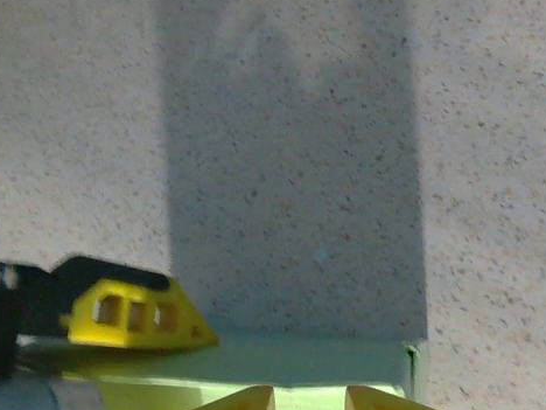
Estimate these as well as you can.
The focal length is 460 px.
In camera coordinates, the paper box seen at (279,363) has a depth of 0.149 m.
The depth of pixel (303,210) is 0.293 m.
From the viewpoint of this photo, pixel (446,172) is 0.268 m away.
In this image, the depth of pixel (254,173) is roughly 0.314 m.
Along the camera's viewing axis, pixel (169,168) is 0.341 m out.
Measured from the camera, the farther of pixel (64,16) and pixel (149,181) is pixel (64,16).
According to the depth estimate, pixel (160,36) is 0.387 m from the camera.
